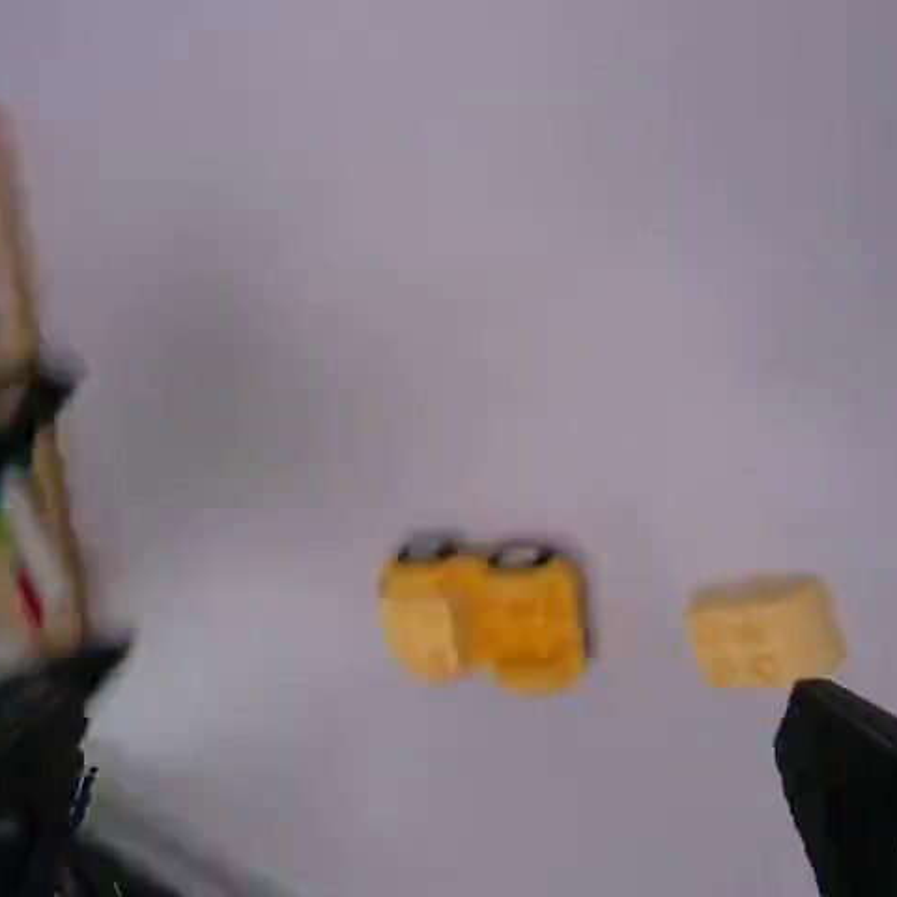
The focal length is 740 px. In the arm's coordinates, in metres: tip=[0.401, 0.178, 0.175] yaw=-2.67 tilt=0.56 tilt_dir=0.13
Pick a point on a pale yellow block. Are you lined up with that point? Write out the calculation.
Pale yellow block: at (761, 630)
Going straight down, the gripper lands at: (729, 413)
Offset right in the picture ≈ 0.021 m
Offset up in the picture ≈ -0.076 m
Picture right, in the arm's axes = (cos(yaw), sin(yaw)) = (cos(-2.67), sin(-2.67)) = (-0.891, -0.454)
Picture up, in the arm's axes = (-sin(yaw), cos(yaw)) = (0.454, -0.891)
Move = offset right × picture right + offset up × picture up = 0.021 × (-0.891, -0.454) + (-0.076) × (0.454, -0.891) = (-0.053, 0.058) m
Goal = tip + move = (0.401, 0.178) + (-0.053, 0.058) = (0.348, 0.236) m
Distance to move = √((-0.053)² + 0.058²) = 0.079 m
Lined up (within 0.02 m)? 0.079 ≥ 0.02, so no
